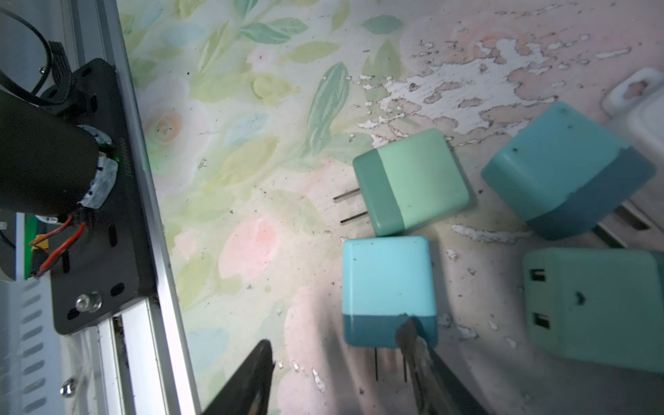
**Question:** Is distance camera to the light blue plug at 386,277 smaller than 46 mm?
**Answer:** no

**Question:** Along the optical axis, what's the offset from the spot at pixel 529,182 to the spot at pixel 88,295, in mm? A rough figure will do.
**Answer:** 44 mm

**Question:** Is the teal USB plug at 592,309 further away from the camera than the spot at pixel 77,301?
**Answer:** no

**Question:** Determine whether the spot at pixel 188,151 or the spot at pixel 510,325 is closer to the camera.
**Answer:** the spot at pixel 510,325

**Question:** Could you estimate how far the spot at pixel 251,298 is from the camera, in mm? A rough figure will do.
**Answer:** 143 mm

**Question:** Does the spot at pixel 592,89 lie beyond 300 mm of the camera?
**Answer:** no

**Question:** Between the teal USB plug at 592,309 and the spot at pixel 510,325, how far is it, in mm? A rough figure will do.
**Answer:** 33 mm

